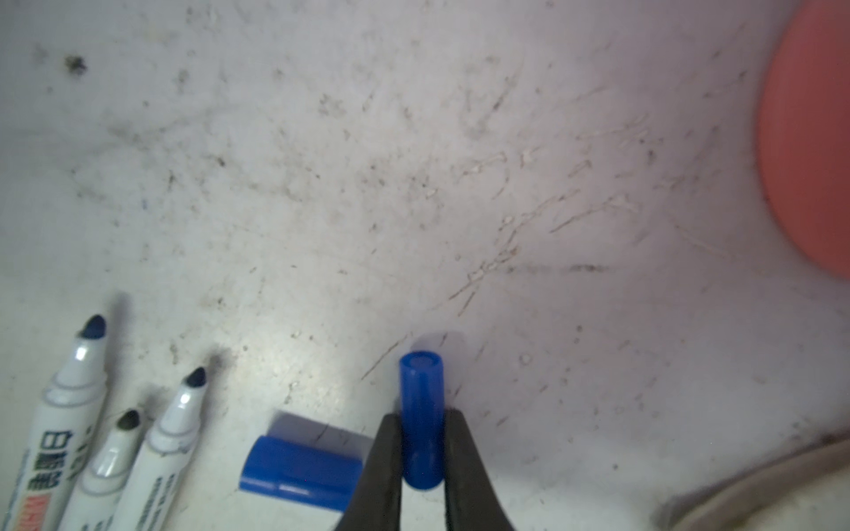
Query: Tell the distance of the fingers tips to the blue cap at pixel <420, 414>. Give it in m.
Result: 0.014 metres
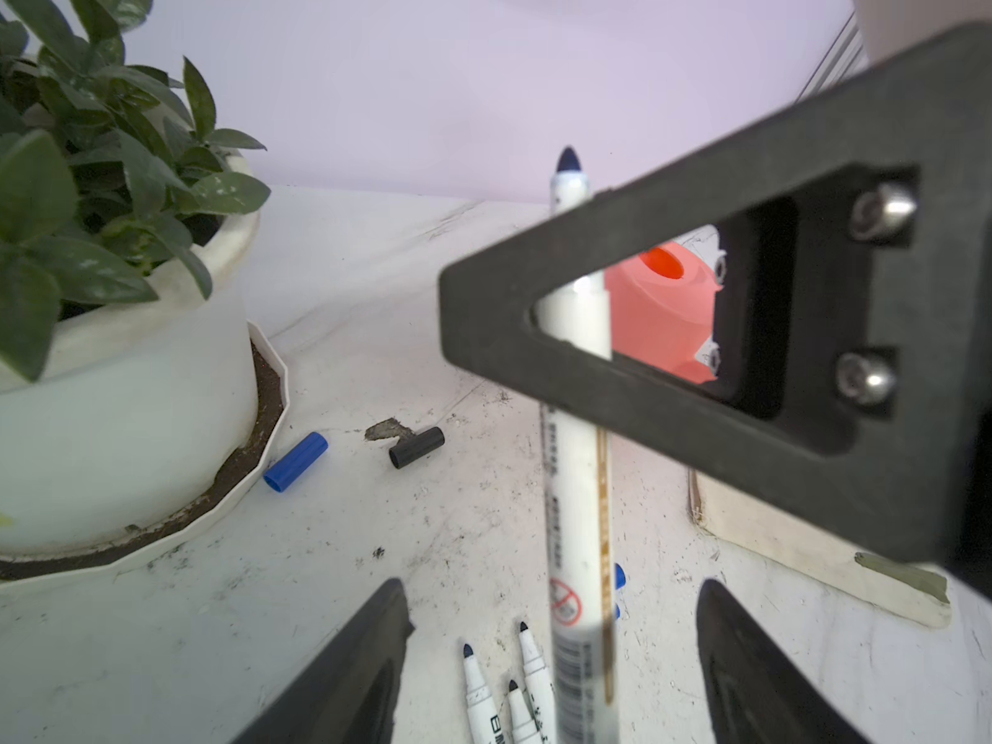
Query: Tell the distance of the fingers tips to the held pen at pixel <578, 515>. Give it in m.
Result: 0.034 metres
